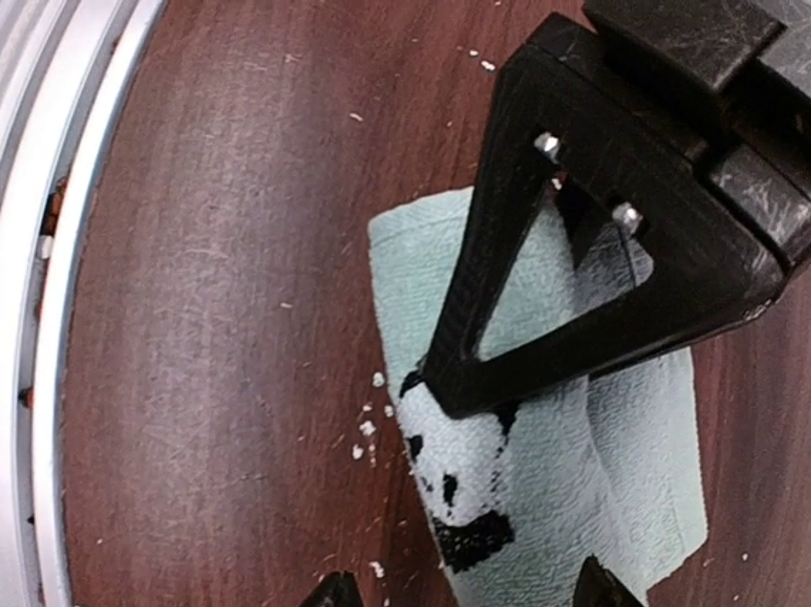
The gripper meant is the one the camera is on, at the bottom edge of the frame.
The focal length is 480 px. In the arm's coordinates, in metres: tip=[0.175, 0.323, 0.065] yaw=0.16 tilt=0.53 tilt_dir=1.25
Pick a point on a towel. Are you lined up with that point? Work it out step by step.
Towel: pixel (538, 484)
Spot straight below the gripper: (450, 563)
Gap right in the picture: about 0.019 m
Gap up in the picture: about 0.021 m
Picture right, in the arm's axes = (cos(yaw), sin(yaw)) = (cos(0.16), sin(0.16)) = (0.987, 0.159)
Picture up, in the arm's axes = (-sin(yaw), cos(yaw)) = (-0.159, 0.987)
Move = gap right * picture right + gap up * picture up = 0.019 * (0.987, 0.159) + 0.021 * (-0.159, 0.987) = (0.015, 0.024) m
Goal = tip + move = (0.175, 0.323) + (0.015, 0.024) = (0.190, 0.347) m
Length of the move = sqrt(0.015^2 + 0.024^2) = 0.028 m
Lined up (within 0.02 m)? 0.028 >= 0.02, so no
